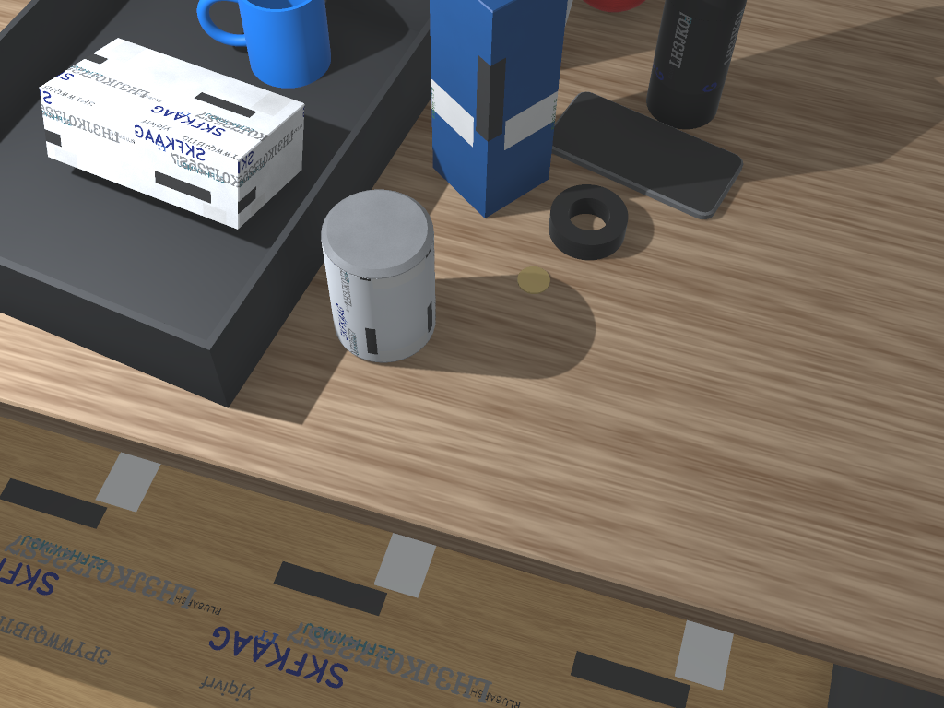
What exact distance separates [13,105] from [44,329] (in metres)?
0.217

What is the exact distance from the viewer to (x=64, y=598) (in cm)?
144.9

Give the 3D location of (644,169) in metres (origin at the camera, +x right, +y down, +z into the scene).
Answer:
(0.138, -0.147, 0.929)

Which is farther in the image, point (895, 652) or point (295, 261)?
point (295, 261)

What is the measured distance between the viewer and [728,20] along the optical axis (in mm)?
870

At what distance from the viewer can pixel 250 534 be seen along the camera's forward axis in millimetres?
1499

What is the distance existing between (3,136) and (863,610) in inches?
29.21

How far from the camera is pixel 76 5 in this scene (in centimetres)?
97.1

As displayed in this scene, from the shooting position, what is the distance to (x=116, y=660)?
4.621ft

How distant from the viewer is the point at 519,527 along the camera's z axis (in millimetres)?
770

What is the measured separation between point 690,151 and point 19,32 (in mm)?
540

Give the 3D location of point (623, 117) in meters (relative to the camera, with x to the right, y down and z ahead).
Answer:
(0.125, -0.194, 0.958)

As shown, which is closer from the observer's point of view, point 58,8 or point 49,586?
point 58,8

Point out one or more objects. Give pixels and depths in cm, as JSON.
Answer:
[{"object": "box", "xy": [173, 131], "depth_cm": 83.8}]

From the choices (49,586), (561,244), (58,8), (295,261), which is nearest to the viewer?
(295,261)

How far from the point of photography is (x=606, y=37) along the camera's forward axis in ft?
3.349

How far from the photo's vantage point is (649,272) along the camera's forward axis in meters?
0.884

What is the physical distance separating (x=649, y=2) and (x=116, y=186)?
493mm
